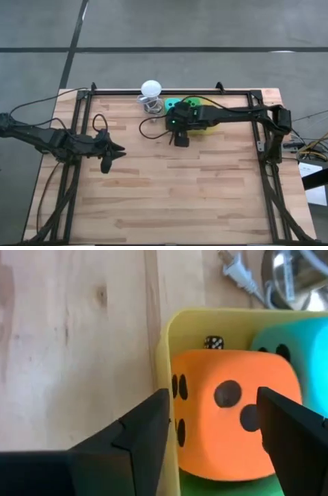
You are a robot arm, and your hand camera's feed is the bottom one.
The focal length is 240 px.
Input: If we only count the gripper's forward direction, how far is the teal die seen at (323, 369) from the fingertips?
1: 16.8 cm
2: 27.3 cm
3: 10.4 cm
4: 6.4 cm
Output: 4: 6.4 cm
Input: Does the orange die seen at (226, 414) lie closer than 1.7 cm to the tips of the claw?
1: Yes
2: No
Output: 2: No
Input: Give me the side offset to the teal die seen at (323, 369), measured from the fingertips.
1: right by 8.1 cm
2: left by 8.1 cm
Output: 1: right by 8.1 cm
